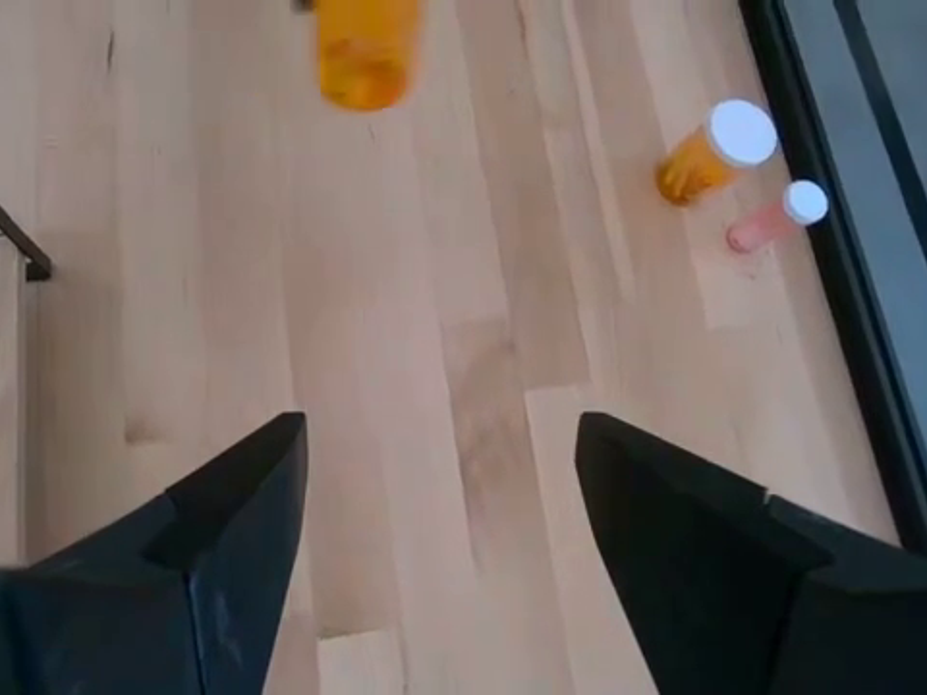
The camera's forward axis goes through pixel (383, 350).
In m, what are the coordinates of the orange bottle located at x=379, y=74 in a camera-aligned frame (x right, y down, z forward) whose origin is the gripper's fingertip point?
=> [-0.012, -0.117, 0.117]
